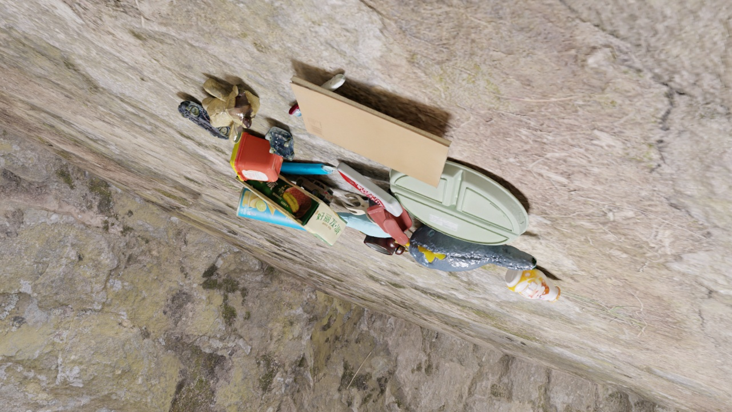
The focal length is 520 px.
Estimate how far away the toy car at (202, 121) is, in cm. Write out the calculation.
Endpoints: (180, 103), (229, 134)
Actual span ≈ 10.5 cm
Span in the image = √((229 − 180)² + (134 − 103)²) = 58 px
Distance = focal length × actual span / span in the image = 520 × 10.5 / 58 = 94.1 cm
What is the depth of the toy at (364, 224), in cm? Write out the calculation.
Endpoints: (337, 213), (390, 235)
Actual span ≈ 12.7 cm
Span in the image = √((390 − 337)² + (235 − 213)²) = 57 px
Distance = focal length × actual span / span in the image = 520 × 12.7 / 57 = 115.9 cm
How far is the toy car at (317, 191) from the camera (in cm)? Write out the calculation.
Endpoints: (298, 176), (332, 199)
Actual span ≈ 8.5 cm
Span in the image = √((332 − 298)² + (199 − 176)²) = 41 px
Distance = focal length × actual span / span in the image = 520 × 8.5 / 41 = 107.8 cm
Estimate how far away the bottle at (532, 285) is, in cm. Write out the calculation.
Endpoints: (505, 280), (560, 289)
Actual span ≈ 11.1 cm
Span in the image = √((560 − 505)² + (289 − 280)²) = 56 px
Distance = focal length × actual span / span in the image = 520 × 11.1 / 56 = 103.1 cm
